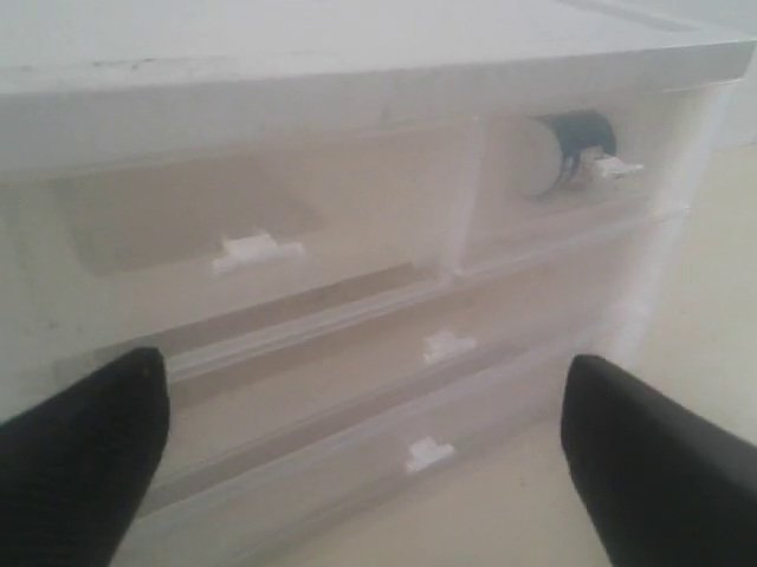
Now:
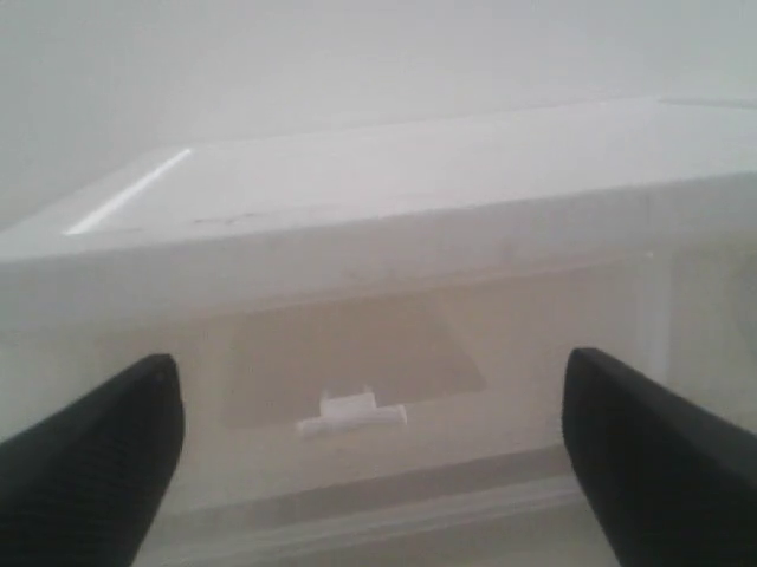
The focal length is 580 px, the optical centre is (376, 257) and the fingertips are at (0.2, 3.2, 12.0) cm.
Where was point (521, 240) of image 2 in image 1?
[396, 104]
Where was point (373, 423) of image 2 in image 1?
[276, 258]
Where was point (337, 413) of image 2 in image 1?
[244, 252]
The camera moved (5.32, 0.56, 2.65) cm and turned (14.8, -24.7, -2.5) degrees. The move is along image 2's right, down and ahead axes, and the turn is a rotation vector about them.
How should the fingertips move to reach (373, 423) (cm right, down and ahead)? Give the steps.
Match in image 1: (276, 258)
Lens distortion: small
Without the rotation = (276, 258) rotated by (-14.8, 24.7, 2.5) degrees = (529, 416)
Parallax in x = 529 - 373 = 156 px
Pixels from centre = 529 - 376 = 153 px
Depth = (focal length × move right - pixels from centre × move ahead) / parallax = (580 × 5.32 - 153 × 2.65) / 156 = (3085.6 - 405.45) / 156 = 2680.15 / 156 = 17.2 cm
Right of the camera = (x - centre x) × depth / focal length = (373 - 376) × 17.2 / 580 = -0.1 cm
Down from the camera = (y - centre y) × depth / focal length = (423 - 257) × 17.2 / 580 = 4.9 cm
Offset = (right, down, depth) - fingertips = (-0.1, 4.9, 17.2) - (0.2, 3.2, 12.0) = (-0.3, 1.7, 5.2) cm
If I closed now, would that point be between the fingertips? no
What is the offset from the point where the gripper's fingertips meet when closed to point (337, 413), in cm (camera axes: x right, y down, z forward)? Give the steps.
Match in image 1: (244, 252)
Lens distortion: small
Without the rotation = (244, 252) rotated by (-14.8, 24.7, 2.5) degrees = (496, 407)
Parallax in x = 496 - 337 = 159 px
Pixels from centre = 496 - 376 = 120 px
Depth = (focal length × move right - pixels from centre × move ahead) / parallax = (580 × 5.32 - 120 × 2.65) / 159 = (3085.6 - 318) / 159 = 2767.6 / 159 = 17.4 cm
Right of the camera = (x - centre x) × depth / focal length = (337 - 376) × 17.4 / 580 = -1.2 cm
Down from the camera = (y - centre y) × depth / focal length = (413 - 257) × 17.4 / 580 = 4.7 cm
Offset = (right, down, depth) - fingertips = (-1.2, 4.7, 17.4) - (0.2, 3.2, 12.0) = (-1.4, 1.5, 5.4) cm
If I closed now, would that point be between the fingertips? no
